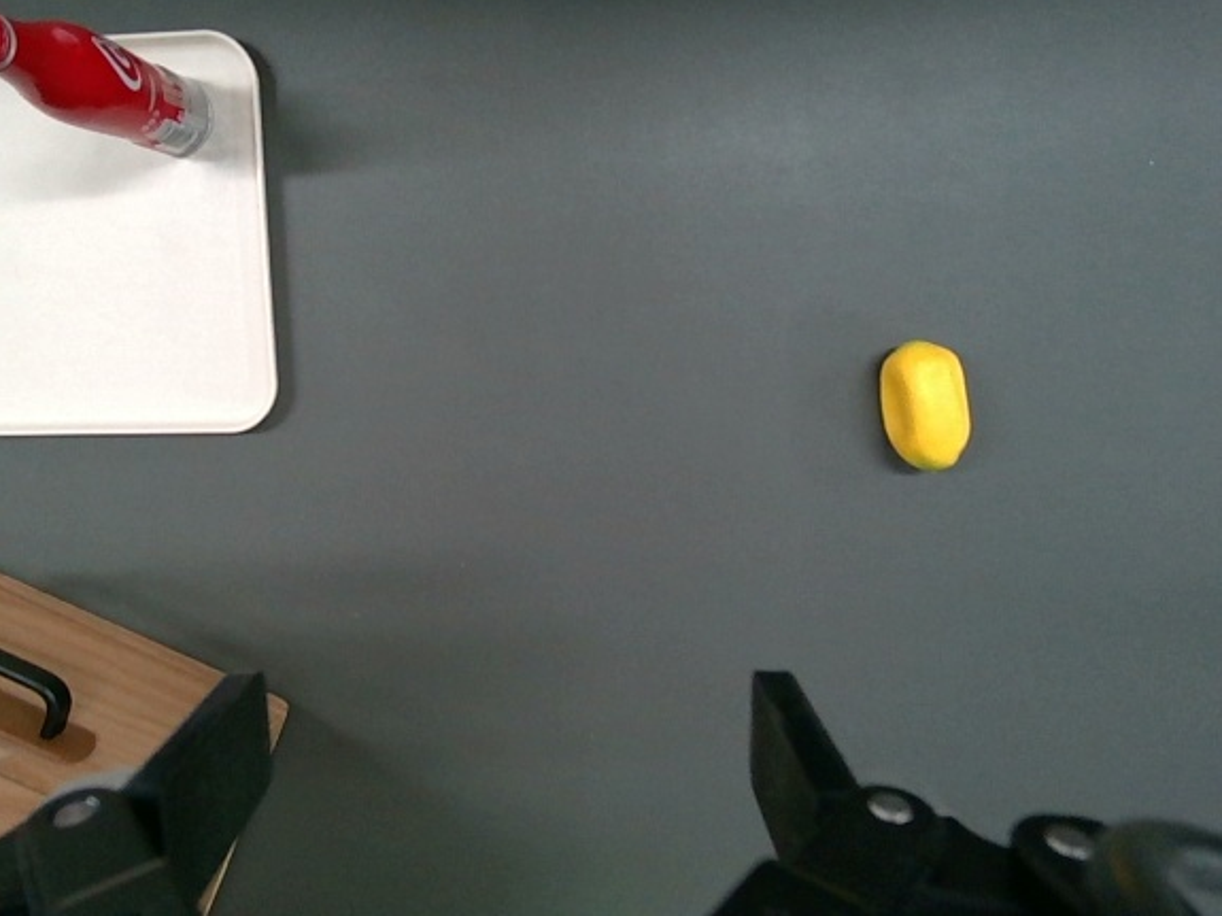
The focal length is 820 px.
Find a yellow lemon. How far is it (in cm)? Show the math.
Position in the image: (925, 406)
Edge pixels: (925, 341), (925, 470)
Span in the image = 470 - 341 = 129 px
Actual span ≈ 8.1 cm
Distance = focal length · actual span / span in the image = 820 · 8.1 / 129 = 51.5 cm
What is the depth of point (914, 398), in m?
0.49
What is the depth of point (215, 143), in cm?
53.7
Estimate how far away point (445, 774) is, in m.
0.58
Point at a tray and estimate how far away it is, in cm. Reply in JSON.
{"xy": [52, 298], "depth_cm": 55.6}
